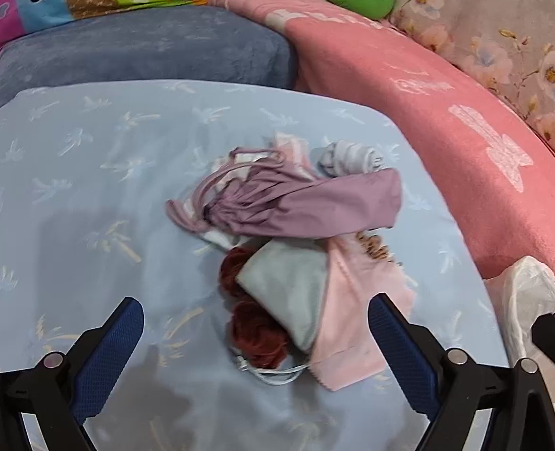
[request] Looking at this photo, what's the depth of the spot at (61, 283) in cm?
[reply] About 17.7 cm.
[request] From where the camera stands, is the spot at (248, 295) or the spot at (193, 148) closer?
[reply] The spot at (248, 295).
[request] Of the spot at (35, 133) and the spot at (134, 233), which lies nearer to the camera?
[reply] It looks like the spot at (134, 233) is nearer.
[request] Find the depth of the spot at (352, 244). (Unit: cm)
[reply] 23.9 cm from the camera.
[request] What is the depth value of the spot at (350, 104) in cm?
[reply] Its depth is about 44.9 cm.
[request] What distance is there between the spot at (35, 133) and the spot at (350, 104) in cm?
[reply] roughly 48.0 cm
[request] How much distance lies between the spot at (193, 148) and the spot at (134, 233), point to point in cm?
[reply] Looks like 11.8 cm.
